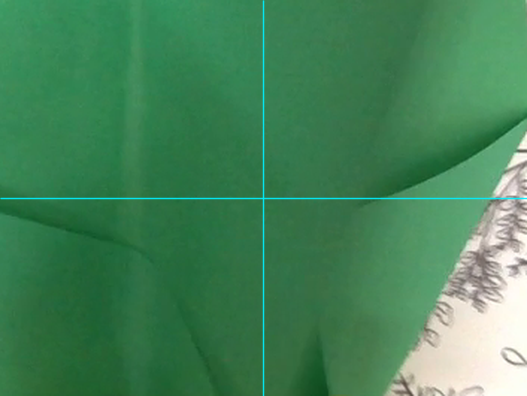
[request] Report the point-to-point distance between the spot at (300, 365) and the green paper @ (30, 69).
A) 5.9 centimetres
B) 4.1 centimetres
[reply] A
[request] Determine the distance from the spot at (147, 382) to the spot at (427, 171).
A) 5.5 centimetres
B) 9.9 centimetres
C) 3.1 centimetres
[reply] A
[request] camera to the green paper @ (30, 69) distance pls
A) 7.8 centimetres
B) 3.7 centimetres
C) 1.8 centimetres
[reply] A
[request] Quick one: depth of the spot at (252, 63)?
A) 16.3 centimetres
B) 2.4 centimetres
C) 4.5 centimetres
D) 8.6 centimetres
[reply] D
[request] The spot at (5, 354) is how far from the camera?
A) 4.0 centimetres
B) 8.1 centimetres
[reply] B
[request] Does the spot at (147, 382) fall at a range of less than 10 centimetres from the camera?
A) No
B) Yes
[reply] B
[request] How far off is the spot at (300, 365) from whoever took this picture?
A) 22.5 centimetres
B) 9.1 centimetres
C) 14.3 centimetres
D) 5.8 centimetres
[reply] B
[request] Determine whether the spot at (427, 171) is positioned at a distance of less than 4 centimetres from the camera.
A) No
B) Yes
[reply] A
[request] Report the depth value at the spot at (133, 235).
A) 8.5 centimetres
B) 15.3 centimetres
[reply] A
